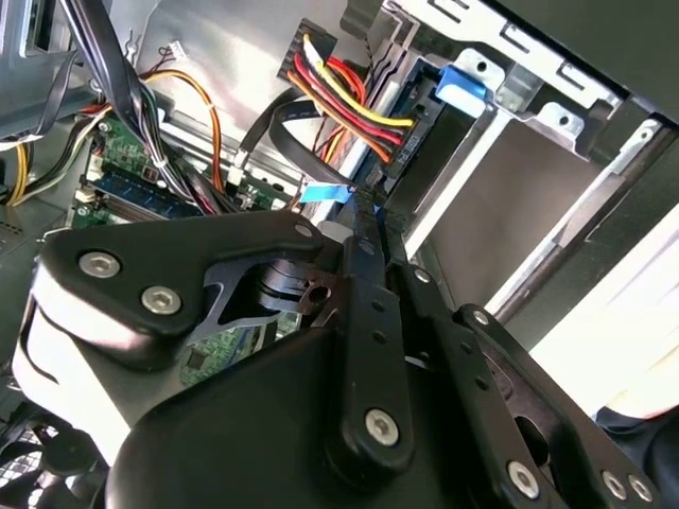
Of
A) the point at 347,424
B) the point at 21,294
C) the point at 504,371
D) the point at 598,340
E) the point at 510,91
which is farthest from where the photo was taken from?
the point at 598,340

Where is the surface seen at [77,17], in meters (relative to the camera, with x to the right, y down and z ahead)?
(-0.100, -0.091, 0.160)

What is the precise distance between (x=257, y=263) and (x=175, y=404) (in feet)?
0.141

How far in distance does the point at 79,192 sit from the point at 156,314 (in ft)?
0.908

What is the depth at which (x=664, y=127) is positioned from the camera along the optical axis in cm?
13.6

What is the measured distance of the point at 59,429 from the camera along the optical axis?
12.62 inches

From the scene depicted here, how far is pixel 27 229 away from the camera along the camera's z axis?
0.296 metres

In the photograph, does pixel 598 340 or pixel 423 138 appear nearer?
pixel 423 138

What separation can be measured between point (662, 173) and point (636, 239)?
25 millimetres

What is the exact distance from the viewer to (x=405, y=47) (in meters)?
0.173

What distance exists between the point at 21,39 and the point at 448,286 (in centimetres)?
25.0

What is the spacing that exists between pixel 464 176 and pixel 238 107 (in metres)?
0.196

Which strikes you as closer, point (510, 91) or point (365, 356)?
point (365, 356)

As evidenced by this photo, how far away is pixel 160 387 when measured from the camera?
69mm

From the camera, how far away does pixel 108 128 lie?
287mm

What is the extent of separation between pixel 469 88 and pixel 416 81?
0.023m

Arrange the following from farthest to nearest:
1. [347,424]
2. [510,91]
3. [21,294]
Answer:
[21,294] → [510,91] → [347,424]

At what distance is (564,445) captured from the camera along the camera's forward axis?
0.087 metres

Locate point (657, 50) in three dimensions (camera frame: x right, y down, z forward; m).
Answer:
(0.093, -0.059, 0.122)

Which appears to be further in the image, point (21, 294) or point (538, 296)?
point (21, 294)

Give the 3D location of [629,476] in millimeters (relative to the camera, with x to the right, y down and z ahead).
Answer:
(57, 44, 81)

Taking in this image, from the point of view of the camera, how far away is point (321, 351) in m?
0.082

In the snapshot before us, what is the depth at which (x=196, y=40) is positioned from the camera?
0.906ft
